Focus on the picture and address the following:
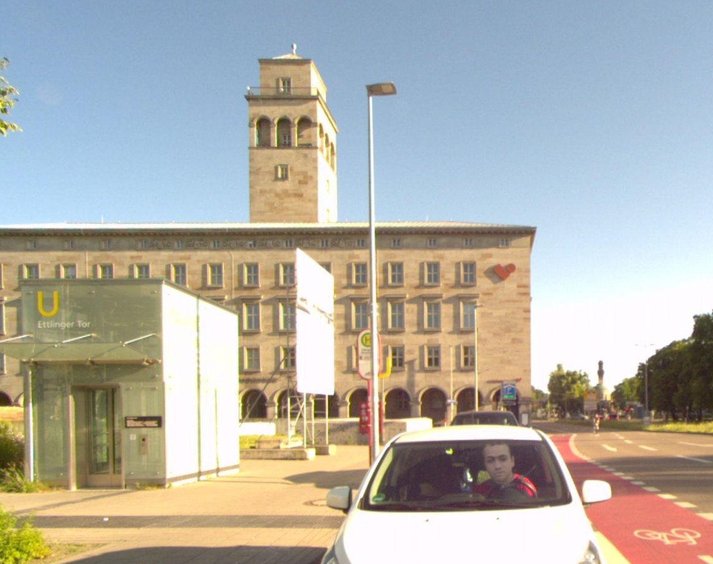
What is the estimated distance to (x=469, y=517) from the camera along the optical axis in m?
4.05

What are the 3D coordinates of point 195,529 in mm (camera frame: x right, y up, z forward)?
(-2227, -3455, 8165)

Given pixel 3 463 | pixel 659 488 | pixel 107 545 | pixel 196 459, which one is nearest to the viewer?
pixel 107 545

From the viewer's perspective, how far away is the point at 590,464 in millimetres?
15536

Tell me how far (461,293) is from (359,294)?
33.0 ft

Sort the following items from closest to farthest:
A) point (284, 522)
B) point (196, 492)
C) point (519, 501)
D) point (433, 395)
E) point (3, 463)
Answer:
point (519, 501)
point (284, 522)
point (196, 492)
point (3, 463)
point (433, 395)

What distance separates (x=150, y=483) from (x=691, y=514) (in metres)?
10.4

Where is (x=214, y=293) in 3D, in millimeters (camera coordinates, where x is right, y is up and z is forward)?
(-13071, -1644, 62273)

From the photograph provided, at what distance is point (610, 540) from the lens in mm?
6152

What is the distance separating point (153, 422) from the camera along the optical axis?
491 inches

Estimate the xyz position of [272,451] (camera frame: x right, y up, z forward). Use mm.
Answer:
(-2745, -5664, 19509)

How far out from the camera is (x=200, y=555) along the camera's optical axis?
664cm

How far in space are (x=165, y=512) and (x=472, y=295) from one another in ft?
159

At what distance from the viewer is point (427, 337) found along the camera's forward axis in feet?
185

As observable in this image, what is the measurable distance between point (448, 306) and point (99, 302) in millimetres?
45631

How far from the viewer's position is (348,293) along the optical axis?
59124mm

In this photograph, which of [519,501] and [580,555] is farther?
[519,501]

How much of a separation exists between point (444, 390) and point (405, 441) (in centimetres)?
3350

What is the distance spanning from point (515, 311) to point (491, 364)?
576 cm

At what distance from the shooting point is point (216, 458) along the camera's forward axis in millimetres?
14240

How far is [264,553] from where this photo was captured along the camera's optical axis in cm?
659

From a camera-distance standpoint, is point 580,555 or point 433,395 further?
point 433,395

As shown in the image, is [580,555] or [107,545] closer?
[580,555]
